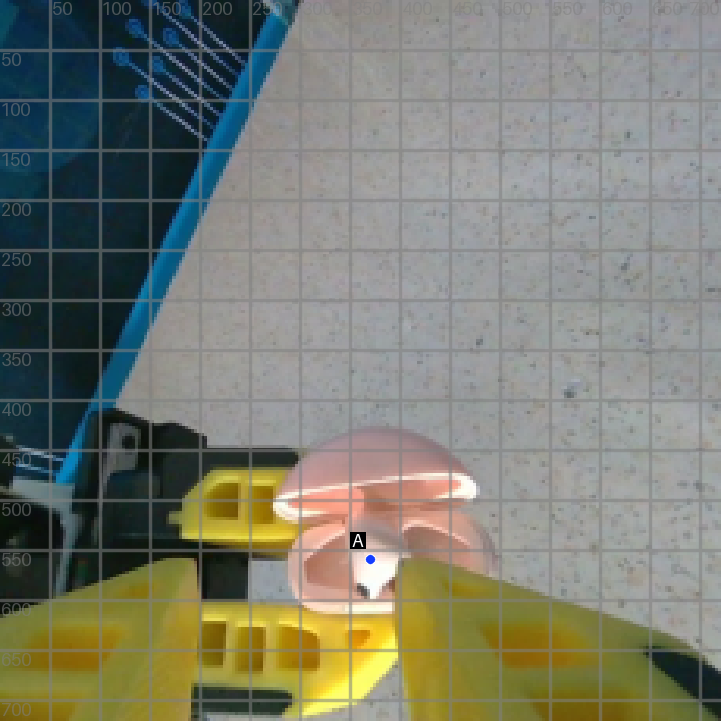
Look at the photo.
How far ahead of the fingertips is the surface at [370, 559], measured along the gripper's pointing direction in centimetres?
roughly 3.0 cm
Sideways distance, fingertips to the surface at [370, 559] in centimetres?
right: 1.7 cm
